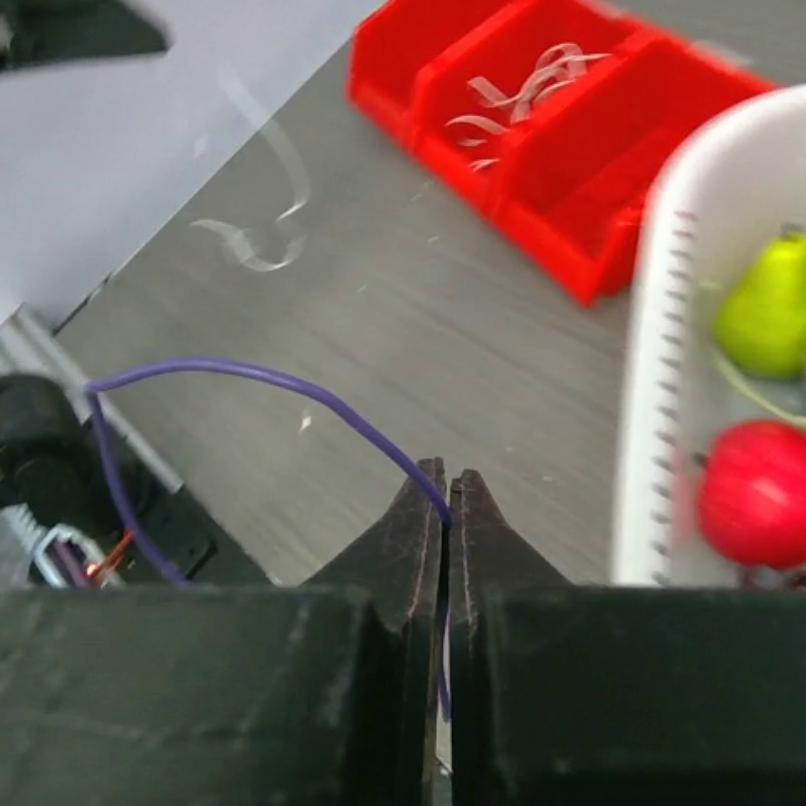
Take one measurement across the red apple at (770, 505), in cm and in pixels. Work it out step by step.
Actual span: about 7.1 cm
Edge pixels: (761, 564), (784, 423)
Span in pixels = sqrt((784 - 761)^2 + (564 - 423)^2) = 143 px
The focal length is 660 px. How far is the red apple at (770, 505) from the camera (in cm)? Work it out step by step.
Distance = focal length * actual span / span in pixels = 660 * 7.1 / 143 = 32.8 cm
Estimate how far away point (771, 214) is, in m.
0.363
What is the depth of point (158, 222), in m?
0.686
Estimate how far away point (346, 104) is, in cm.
67.3
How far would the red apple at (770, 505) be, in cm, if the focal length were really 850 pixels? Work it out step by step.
Distance = focal length * actual span / span in pixels = 850 * 7.1 / 143 = 42.2 cm
